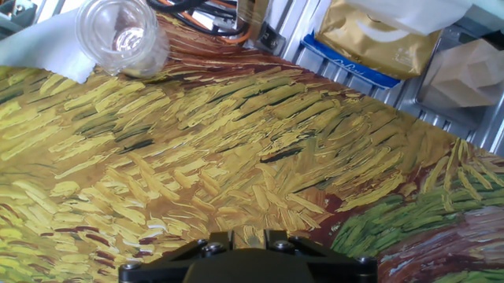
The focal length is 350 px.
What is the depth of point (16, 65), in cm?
44.9
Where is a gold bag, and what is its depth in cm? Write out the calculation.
Pixel: (396, 55)
Opposite edges: (322, 24), (428, 58)
Size in pixels = sqrt((428 - 322)^2 + (58 - 24)^2) = 111 px
Real size: about 13.2 cm
Distance = focal length * real size / size in pixels = 350 * 13.2 / 111 = 41.6 cm
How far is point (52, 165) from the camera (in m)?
0.48
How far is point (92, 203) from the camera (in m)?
0.48
